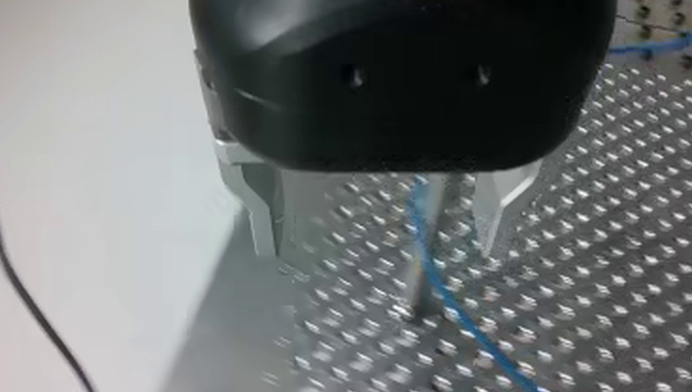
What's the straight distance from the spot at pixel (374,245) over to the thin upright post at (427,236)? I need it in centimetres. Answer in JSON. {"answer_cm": 8}
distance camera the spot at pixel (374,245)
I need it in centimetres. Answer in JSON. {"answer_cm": 34}
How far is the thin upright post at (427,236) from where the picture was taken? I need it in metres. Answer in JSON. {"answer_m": 0.26}
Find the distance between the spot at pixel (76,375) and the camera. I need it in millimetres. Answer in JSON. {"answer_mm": 281}
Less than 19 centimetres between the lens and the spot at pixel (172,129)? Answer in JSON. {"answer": false}
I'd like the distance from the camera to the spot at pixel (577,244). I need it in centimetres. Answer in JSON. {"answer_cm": 35}
